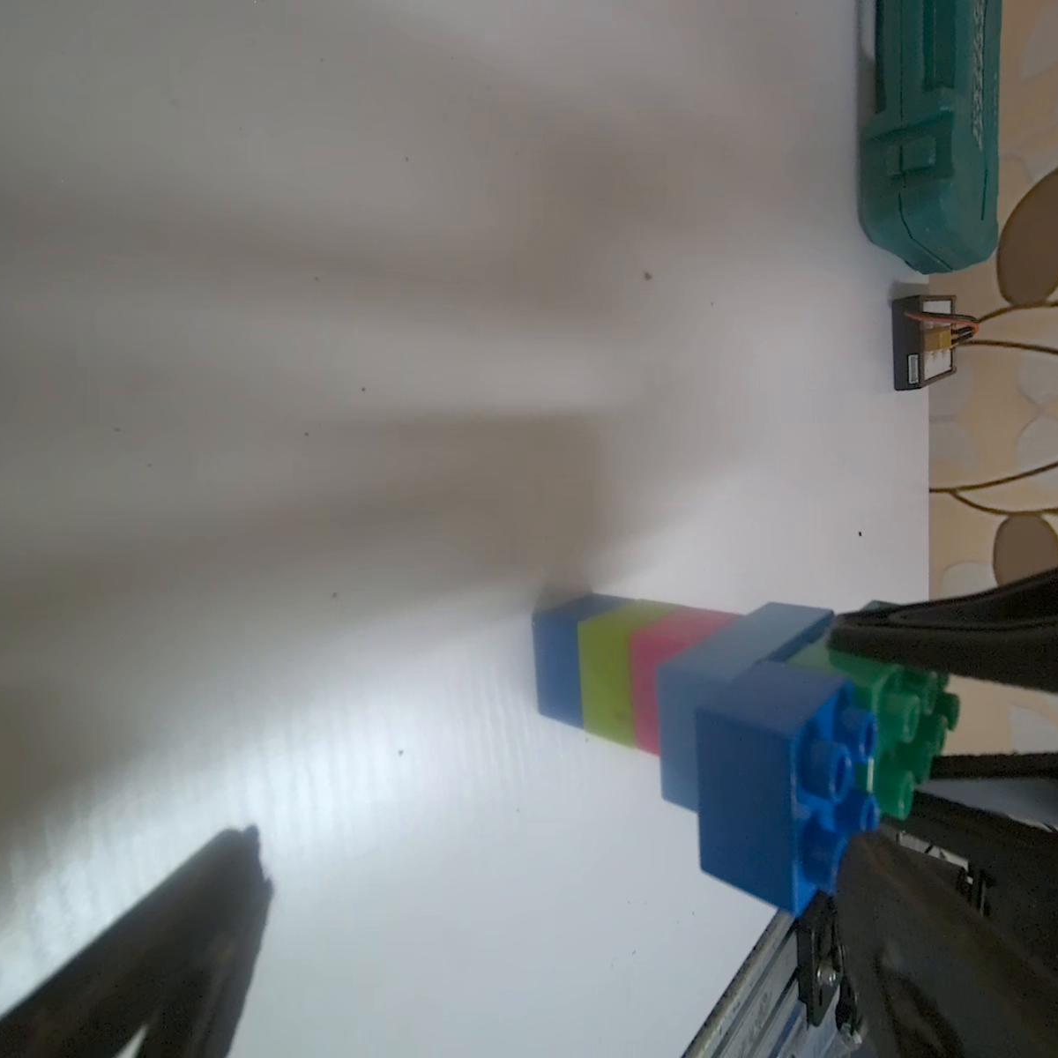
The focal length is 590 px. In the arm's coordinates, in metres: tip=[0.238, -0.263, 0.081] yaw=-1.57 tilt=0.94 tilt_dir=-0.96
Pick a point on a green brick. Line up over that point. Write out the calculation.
Green brick: at (898, 724)
Going straight down, the gripper lands at: (341, 759)
Gap right in the picture ≈ 0.072 m
Gap up in the picture ≈ 0.011 m
Picture right, in the arm's axes = (cos(yaw), sin(yaw)) = (cos(-1.57), sin(-1.57)) = (0.001, -1.000)
Picture up, in the arm's axes = (-sin(yaw), cos(yaw)) = (1.000, 0.001)
Move = gap right × picture right + gap up × picture up = 0.072 × (0.001, -1.000) + 0.011 × (1.000, 0.001) = (0.011, -0.072) m
New position = tip + move = (0.238, -0.263) + (0.011, -0.072) = (0.249, -0.335) m
Distance to move = √(0.011² + (-0.072)²) = 0.073 m
Lined up before moving (within 0.02 m)? 0.073 ≥ 0.02, so no
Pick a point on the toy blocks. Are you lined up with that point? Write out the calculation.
Toy blocks: at (636, 678)
Going straight down, the gripper lands at: (341, 759)
Gap right in the picture ≈ 0.062 m
Gap up in the picture ≈ 0.013 m
Picture right, in the arm's axes = (cos(yaw), sin(yaw)) = (cos(-1.57), sin(-1.57)) = (0.001, -1.000)
Picture up, in the arm's axes = (-sin(yaw), cos(yaw)) = (1.000, 0.001)
Move = gap right × picture right + gap up × picture up = 0.062 × (0.001, -1.000) + 0.013 × (1.000, 0.001) = (0.013, -0.062) m
New position = tip + move = (0.238, -0.263) + (0.013, -0.062) = (0.251, -0.325) m
Distance to move = √(0.013² + (-0.062)²) = 0.063 m
Lined up (within 0.02 m)? 0.063 ≥ 0.02, so no
